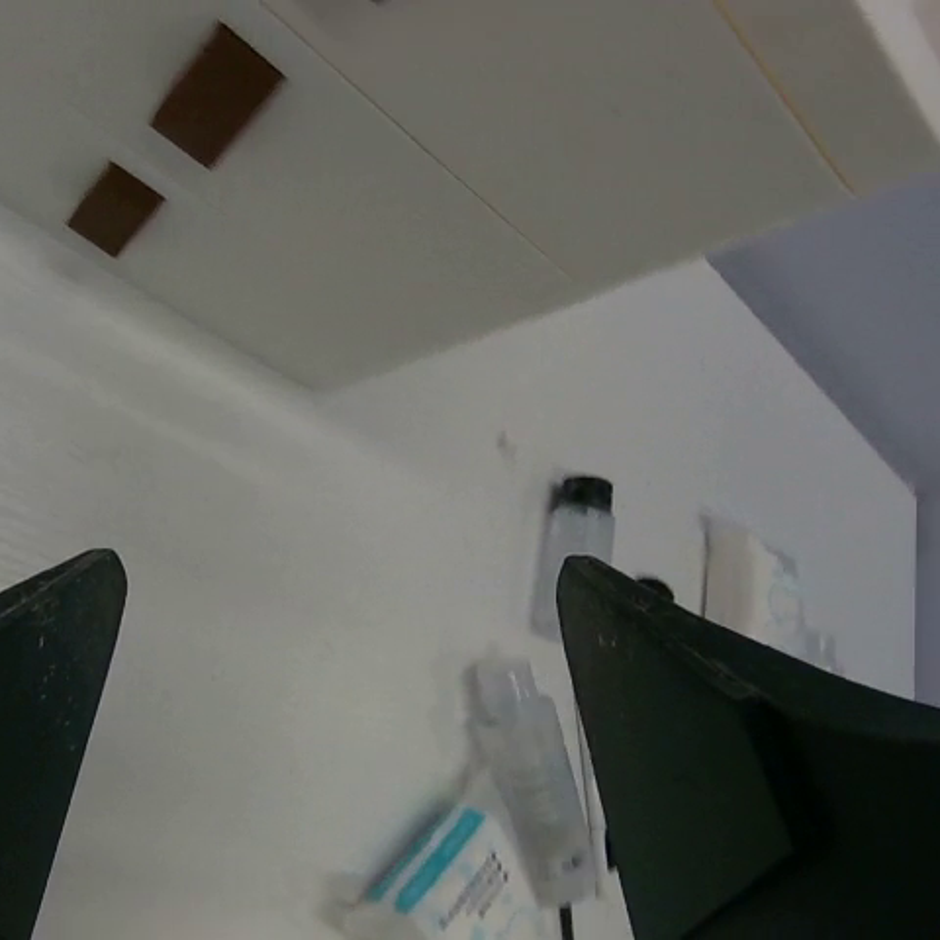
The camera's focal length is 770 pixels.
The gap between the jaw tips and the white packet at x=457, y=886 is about 23.0 cm.
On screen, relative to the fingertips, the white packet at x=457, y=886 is lower.
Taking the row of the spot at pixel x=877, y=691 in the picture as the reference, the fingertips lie above it.
